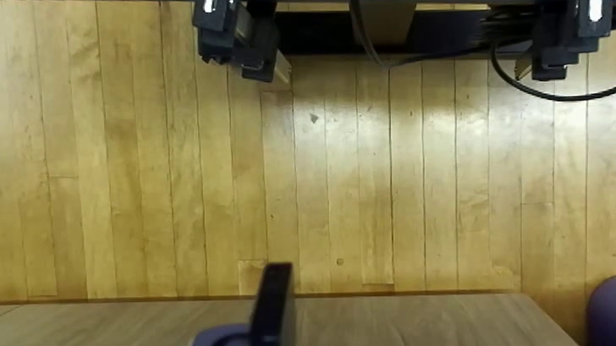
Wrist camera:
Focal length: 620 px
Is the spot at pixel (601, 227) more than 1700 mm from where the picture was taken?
no

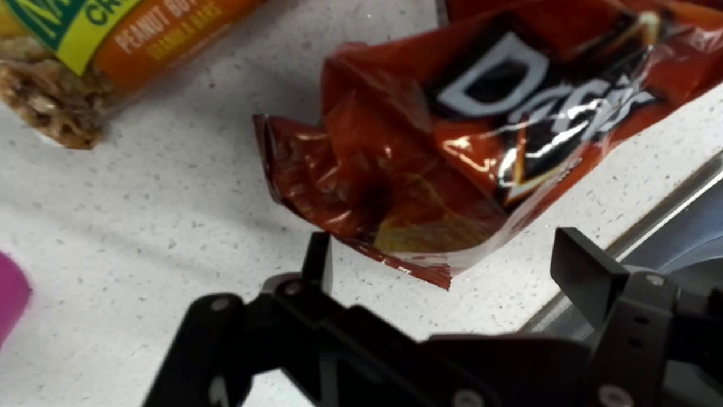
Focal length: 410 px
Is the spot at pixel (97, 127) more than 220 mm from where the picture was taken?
no

